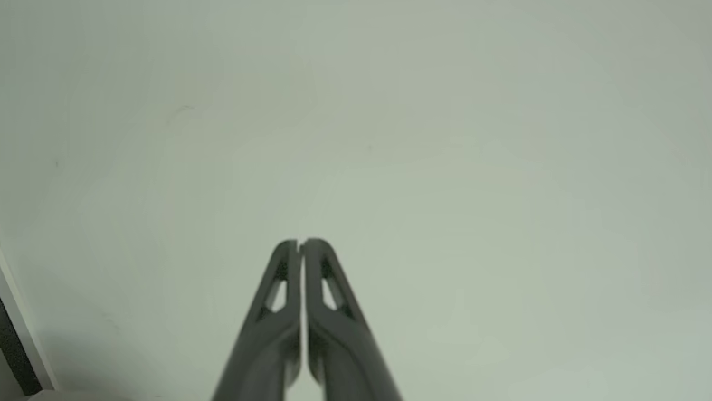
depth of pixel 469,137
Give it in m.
Approximately 0.602 metres.
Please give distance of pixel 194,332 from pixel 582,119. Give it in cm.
Approximately 65.3 centimetres.
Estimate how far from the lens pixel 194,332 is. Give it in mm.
Approximately 710 millimetres.
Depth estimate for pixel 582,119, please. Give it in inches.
Approximately 23.9 inches.
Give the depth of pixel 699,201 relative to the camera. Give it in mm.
Approximately 682 millimetres.
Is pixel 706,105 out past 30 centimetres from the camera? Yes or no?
Yes.
